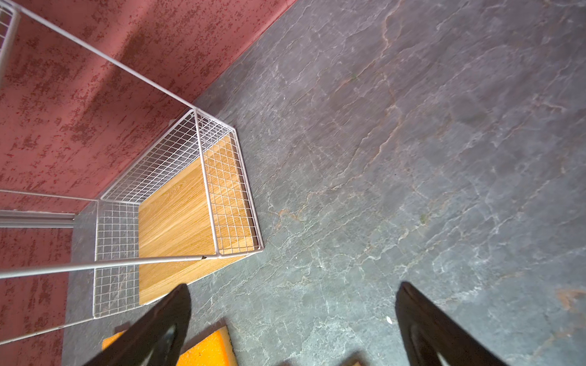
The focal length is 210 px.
pixel [326, 38] z-depth (cm) ... 30.2
straight-line distance pixel [391, 85] to pixel [356, 81] (cm) ... 4.4
range to pixel [356, 81] (cm) ... 26.9
pixel [255, 173] depth estimate (cm) ... 32.7
